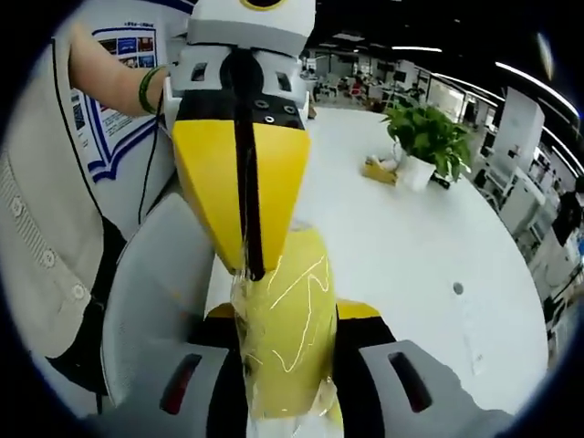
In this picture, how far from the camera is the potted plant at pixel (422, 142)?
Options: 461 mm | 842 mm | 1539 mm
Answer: 461 mm
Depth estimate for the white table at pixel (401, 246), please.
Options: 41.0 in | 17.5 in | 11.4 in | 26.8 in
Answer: 17.5 in
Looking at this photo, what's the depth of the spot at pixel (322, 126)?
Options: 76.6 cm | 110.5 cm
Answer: 110.5 cm
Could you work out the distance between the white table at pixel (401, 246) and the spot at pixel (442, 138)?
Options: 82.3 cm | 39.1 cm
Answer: 39.1 cm
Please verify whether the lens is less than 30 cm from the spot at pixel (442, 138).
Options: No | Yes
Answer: No
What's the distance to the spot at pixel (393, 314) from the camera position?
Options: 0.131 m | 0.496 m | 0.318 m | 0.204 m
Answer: 0.318 m
